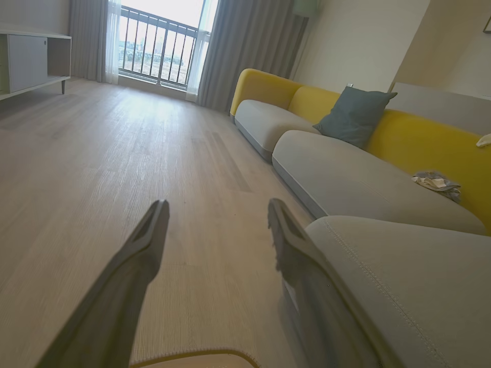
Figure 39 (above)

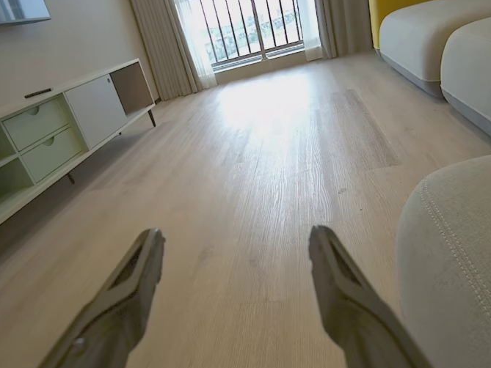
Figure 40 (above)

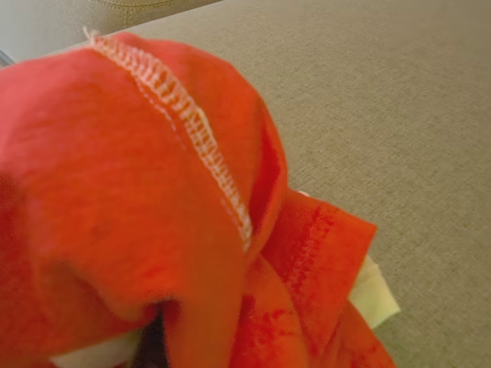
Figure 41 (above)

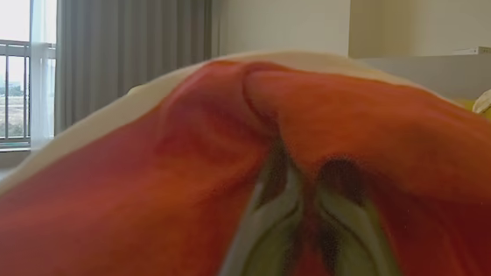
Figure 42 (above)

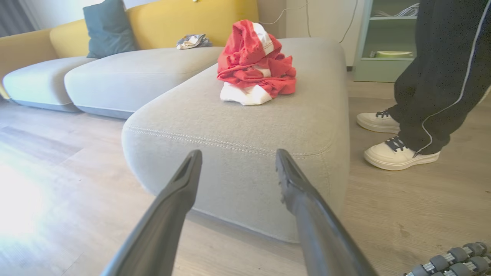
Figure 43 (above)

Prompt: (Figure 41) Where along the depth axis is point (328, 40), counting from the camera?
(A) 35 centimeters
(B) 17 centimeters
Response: (A) 35 centimeters

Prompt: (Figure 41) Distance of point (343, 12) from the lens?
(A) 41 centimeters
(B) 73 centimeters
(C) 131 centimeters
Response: (A) 41 centimeters

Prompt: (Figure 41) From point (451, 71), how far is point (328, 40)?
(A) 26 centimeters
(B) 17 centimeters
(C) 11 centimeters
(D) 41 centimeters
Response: (C) 11 centimeters

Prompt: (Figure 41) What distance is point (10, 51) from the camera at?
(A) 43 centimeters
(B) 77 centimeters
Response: (B) 77 centimeters

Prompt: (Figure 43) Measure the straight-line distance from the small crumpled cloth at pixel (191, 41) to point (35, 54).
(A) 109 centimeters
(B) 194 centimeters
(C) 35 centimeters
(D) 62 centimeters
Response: (B) 194 centimeters

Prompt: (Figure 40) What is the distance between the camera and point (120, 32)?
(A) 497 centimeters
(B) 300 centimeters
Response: (B) 300 centimeters

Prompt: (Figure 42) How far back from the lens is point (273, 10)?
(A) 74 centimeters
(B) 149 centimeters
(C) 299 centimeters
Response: (C) 299 centimeters

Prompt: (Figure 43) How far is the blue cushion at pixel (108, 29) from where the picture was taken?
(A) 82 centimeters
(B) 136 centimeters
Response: (B) 136 centimeters

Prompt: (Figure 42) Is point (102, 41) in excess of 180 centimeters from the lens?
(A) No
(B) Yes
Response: (B) Yes

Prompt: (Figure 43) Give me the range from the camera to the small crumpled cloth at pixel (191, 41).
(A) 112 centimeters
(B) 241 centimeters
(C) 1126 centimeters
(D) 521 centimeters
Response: (A) 112 centimeters

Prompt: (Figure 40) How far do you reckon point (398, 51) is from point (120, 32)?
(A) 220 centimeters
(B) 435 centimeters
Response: (A) 220 centimeters

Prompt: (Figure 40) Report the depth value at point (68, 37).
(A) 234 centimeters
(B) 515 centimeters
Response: (A) 234 centimeters

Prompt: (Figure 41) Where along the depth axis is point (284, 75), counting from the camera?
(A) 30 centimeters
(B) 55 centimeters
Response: (A) 30 centimeters

